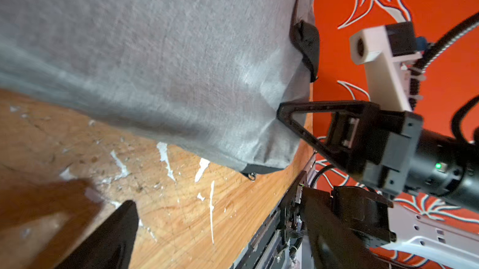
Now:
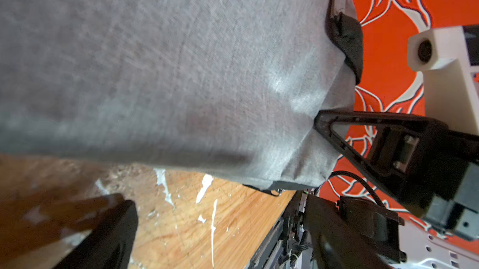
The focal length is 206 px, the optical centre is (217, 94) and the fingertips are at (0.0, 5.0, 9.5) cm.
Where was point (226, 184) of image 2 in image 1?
[222, 168]
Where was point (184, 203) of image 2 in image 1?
[184, 181]
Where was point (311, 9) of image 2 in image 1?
[279, 15]
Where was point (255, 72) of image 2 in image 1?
[226, 65]
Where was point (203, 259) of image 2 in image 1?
[203, 233]
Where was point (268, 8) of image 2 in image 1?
[236, 13]
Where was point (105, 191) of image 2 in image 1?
[118, 161]
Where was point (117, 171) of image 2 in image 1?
[127, 145]
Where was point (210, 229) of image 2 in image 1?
[209, 207]
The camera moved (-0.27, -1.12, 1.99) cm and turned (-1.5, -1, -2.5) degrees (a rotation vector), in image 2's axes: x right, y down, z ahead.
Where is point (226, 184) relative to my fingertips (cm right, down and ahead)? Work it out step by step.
In image 1: (222, 168)
Lens distortion: small
With the camera's turn undone = (222, 168) rotated by (1.5, 1, 2.5) degrees = (222, 162)
Shift in y = 162 - 184 = -22 px
Pixels from centre = 162 - 94 = 68 px
Depth = (focal length * move down - pixels from centre * move ahead) / shift = (206 * (-1.12) - 68 * 1.99) / (-22) = (-230.72 - 135.32) / (-22) = -366.04 / (-22) = 16.6 cm
Right of the camera ~ 0.7 cm
Down from the camera ~ 6.8 cm
From the fingertips = (right, down, depth) - fingertips = (0.7, 6.8, 16.6) - (0.0, 5.0, 9.5) = (0.7, 1.8, 7.1) cm
Between the fingers? no
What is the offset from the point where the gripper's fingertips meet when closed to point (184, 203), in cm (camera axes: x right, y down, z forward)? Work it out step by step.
In image 1: (184, 181)
Lens distortion: small
With the camera's turn undone = (184, 181) rotated by (1.5, 1, 2.5) degrees = (184, 173)
Shift in y = 173 - 203 = -30 px
Pixels from centre = 173 - 94 = 79 px
Depth = (focal length * move down - pixels from centre * move ahead) / shift = (206 * (-1.12) - 79 * 1.99) / (-30) = (-230.72 - 157.21) / (-30) = -387.93 / (-30) = 12.9 cm
Right of the camera ~ -2.1 cm
Down from the camera ~ 6.4 cm
From the fingertips = (right, down, depth) - fingertips = (-2.1, 6.4, 12.9) - (0.0, 5.0, 9.5) = (-2.1, 1.4, 3.4) cm
Between the fingers? no
